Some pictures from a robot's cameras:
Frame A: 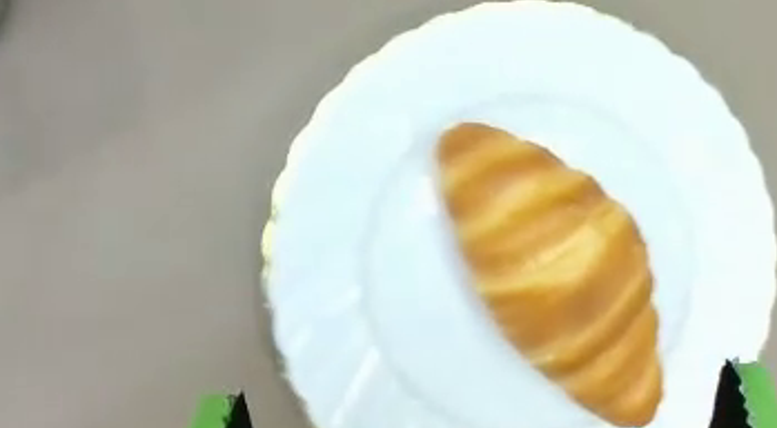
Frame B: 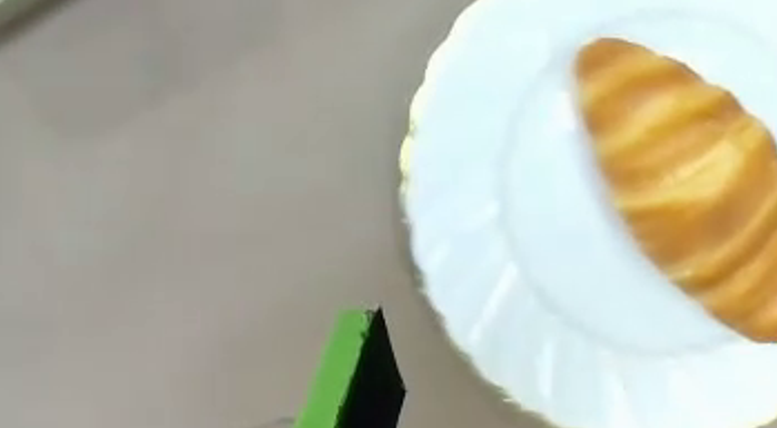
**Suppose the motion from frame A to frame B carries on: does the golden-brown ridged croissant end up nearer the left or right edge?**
right

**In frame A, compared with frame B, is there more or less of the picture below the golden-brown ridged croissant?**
less

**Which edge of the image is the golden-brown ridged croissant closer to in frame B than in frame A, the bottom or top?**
top

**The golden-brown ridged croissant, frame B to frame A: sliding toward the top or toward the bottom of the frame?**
toward the bottom

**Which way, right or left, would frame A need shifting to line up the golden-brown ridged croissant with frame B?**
right

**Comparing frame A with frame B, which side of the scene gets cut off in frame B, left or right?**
right

